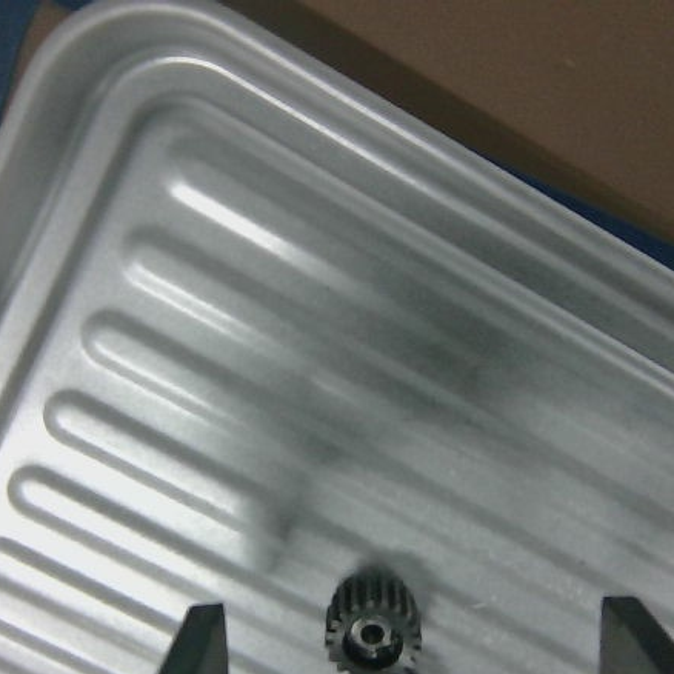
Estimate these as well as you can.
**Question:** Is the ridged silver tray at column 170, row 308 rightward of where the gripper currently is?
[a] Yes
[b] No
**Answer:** b

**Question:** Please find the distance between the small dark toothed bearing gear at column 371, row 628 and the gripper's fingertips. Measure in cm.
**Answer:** 0.9 cm

